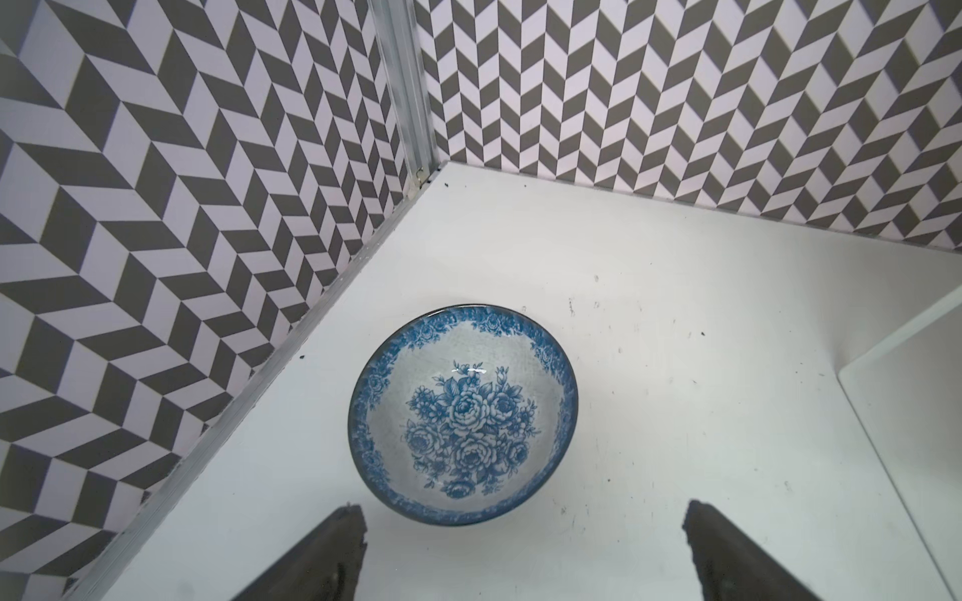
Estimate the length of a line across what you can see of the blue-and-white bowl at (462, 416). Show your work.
Real span ~ 13.9 cm
Edge pixels: (382, 501), (542, 327)
Span in pixels = sqrt((542 - 382)**2 + (501 - 327)**2) = 236 px
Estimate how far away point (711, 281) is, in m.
0.31
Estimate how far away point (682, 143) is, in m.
0.37
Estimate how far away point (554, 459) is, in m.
0.19
